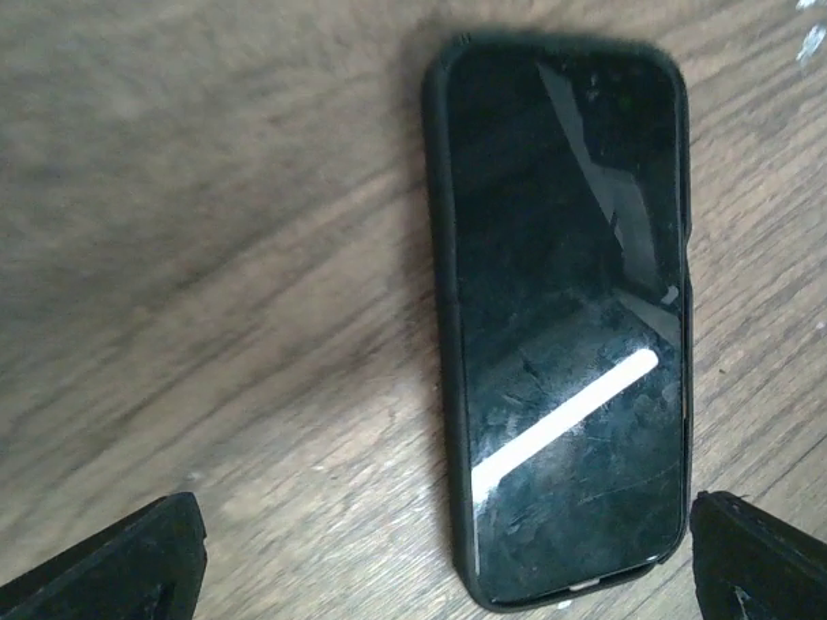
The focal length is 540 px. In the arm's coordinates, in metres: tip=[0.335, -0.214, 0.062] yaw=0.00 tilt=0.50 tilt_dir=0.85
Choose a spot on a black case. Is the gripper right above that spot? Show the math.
Black case: pixel (555, 44)
Going straight down, the gripper lands at: (382, 452)
Offset right in the image ≈ 0.042 m
Offset up in the image ≈ 0.103 m
Image right, in the arm's axes = (cos(yaw), sin(yaw)) = (cos(0.00), sin(0.00)) = (1.000, 0.000)
Image up, in the arm's axes = (-sin(yaw), cos(yaw)) = (0.000, 1.000)
Move = offset right × image right + offset up × image up = 0.042 × (1.000, 0.000) + 0.103 × (0.000, 1.000) = (0.042, 0.103) m
Goal = tip + move = (0.335, -0.214) + (0.042, 0.103) = (0.377, -0.111) m
Distance to move = √(0.042² + 0.103²) = 0.111 m
Lined up (within 0.02 m)? 0.111 ≥ 0.02, so no
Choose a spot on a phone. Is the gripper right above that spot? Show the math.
Phone: pixel (555, 135)
Going straight down, the gripper lands at: (382, 452)
Offset right in the image ≈ 0.042 m
Offset up in the image ≈ 0.081 m
Image right, in the arm's axes = (cos(yaw), sin(yaw)) = (cos(0.00), sin(0.00)) = (1.000, 0.000)
Image up, in the arm's axes = (-sin(yaw), cos(yaw)) = (0.000, 1.000)
Move = offset right × image right + offset up × image up = 0.042 × (1.000, 0.000) + 0.081 × (0.000, 1.000) = (0.042, 0.081) m
Goal = tip + move = (0.335, -0.214) + (0.042, 0.081) = (0.377, -0.133) m
Distance to move = √(0.042² + 0.081²) = 0.091 m
Lined up (within 0.02 m)? 0.091 ≥ 0.02, so no
